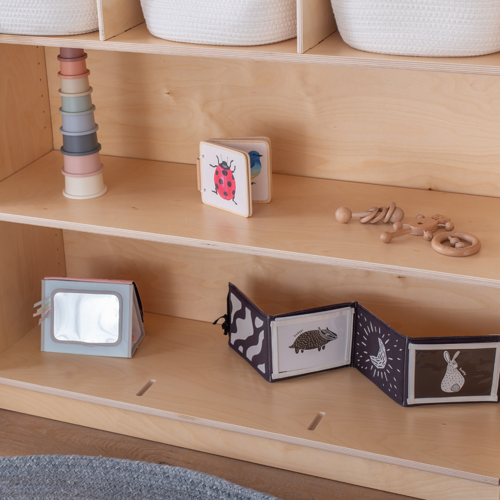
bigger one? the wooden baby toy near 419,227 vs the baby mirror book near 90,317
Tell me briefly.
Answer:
The baby mirror book is the larger one.
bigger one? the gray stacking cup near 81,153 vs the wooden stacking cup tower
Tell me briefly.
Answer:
The wooden stacking cup tower is the larger one.
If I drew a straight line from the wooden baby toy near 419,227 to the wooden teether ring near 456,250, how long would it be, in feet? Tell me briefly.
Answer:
About 0.3 ft, straight-line.
